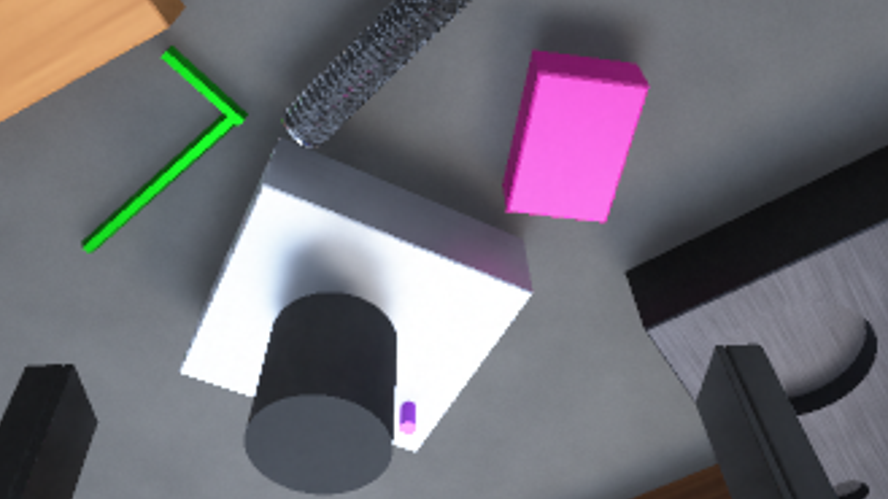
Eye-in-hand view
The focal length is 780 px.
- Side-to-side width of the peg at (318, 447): 0.032 meters
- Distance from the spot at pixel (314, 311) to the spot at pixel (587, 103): 0.078 meters
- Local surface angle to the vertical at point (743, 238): 0 deg
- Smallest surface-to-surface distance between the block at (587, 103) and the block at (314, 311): 0.013 meters
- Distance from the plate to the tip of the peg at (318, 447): 0.033 meters
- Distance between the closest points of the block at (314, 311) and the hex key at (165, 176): 0.009 meters
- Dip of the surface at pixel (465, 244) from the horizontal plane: 90 deg
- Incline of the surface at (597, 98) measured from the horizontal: 0 deg
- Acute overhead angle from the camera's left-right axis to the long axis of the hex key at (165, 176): 41 deg
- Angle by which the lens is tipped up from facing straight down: 36 deg
